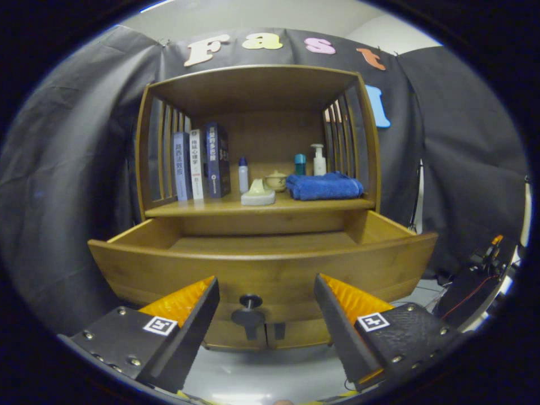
folded blue towel pixel:
324,186
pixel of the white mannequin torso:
no white mannequin torso in this image
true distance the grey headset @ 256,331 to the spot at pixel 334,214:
grey headset not visible
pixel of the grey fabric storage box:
grey fabric storage box not visible
distance from camera to the little lidded pot:
0.594 m
